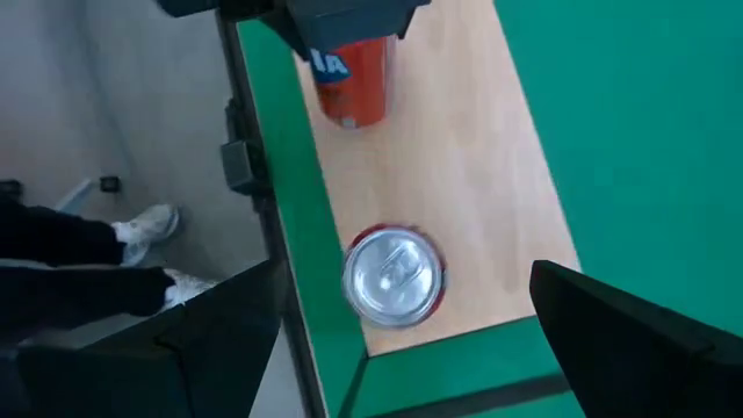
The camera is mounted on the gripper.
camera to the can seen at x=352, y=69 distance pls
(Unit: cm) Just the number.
25
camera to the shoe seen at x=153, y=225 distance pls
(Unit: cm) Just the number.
113
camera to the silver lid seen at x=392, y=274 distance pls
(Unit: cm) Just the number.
22
